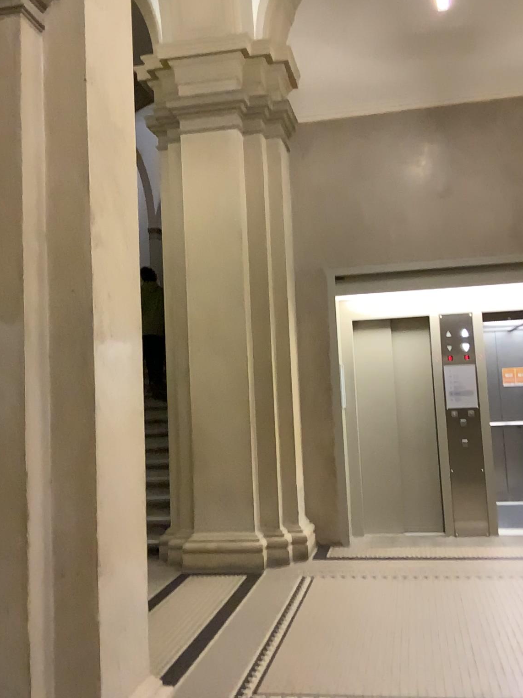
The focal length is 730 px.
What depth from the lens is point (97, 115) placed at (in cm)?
304

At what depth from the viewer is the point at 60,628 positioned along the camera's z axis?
9.29 feet

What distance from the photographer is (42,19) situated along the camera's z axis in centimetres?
283

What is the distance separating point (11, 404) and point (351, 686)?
226cm

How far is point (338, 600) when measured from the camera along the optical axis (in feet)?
16.5

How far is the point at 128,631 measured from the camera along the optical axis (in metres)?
3.08

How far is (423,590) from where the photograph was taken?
5.05m

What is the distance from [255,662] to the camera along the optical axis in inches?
162

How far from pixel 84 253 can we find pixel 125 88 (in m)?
0.94

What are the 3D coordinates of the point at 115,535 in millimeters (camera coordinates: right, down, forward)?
(-605, 767, 3062)

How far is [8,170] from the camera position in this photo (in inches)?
111

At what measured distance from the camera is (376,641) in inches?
170

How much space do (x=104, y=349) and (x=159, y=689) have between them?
1610 millimetres

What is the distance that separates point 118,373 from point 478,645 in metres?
2.62

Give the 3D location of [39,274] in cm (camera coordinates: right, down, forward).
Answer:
(-85, -29, 280)

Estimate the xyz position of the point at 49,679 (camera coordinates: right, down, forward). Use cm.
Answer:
(-79, 124, 281)
